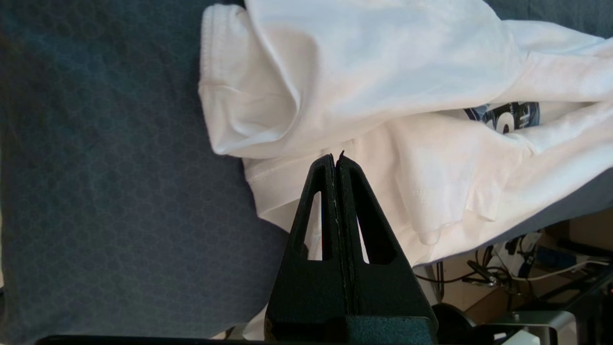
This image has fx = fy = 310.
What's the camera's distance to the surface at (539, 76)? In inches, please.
9.3 inches
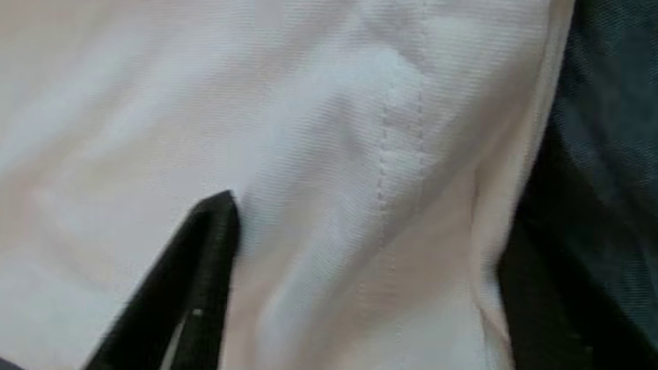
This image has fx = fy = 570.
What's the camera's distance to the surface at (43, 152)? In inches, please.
6.4 inches
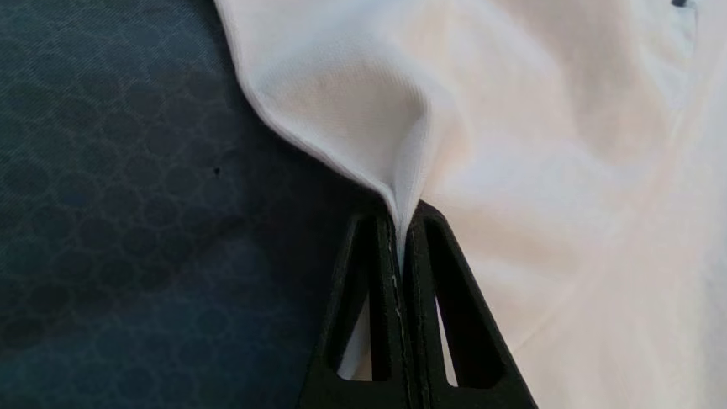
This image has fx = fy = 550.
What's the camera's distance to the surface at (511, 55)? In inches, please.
6.3 inches
